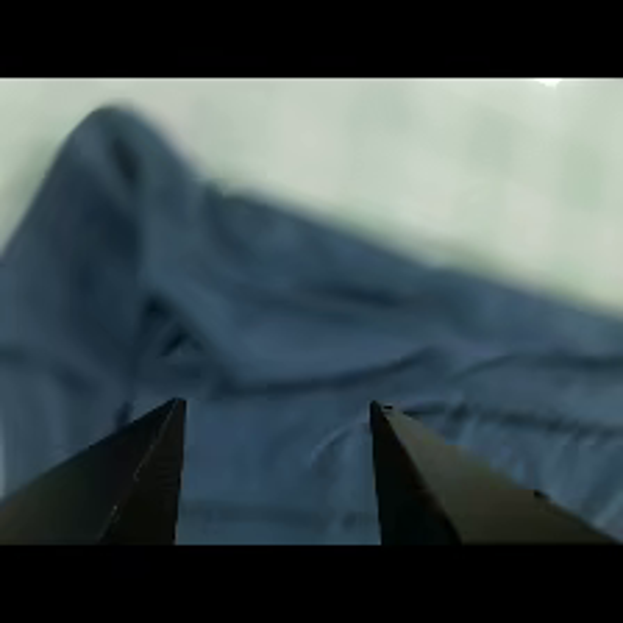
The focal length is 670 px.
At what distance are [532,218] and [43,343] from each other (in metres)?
0.292

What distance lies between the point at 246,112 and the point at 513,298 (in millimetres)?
200

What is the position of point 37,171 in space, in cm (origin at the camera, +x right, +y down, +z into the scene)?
(-10.3, -6.1, 27.1)

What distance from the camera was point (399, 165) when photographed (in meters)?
0.356

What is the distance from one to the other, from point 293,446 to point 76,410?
11.0 cm

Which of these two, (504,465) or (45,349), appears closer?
(45,349)

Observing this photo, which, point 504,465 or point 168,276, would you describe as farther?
point 504,465

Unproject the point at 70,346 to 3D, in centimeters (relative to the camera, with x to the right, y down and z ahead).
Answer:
(-9.3, 1.0, 28.2)

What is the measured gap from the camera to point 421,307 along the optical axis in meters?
0.373

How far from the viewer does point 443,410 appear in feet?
1.265

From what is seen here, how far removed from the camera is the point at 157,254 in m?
0.292

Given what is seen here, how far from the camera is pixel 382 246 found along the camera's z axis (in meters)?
0.355

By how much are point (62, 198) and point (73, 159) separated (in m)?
0.017

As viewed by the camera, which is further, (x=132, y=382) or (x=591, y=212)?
(x=591, y=212)

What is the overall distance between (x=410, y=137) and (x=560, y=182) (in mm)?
120

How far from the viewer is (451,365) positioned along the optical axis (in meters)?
0.384

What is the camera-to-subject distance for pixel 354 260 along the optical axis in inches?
13.64

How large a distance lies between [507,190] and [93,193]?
0.242 meters

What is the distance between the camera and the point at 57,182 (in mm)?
273

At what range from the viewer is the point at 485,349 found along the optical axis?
0.396 metres

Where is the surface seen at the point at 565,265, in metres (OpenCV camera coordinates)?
(0.176, -0.036, 0.426)
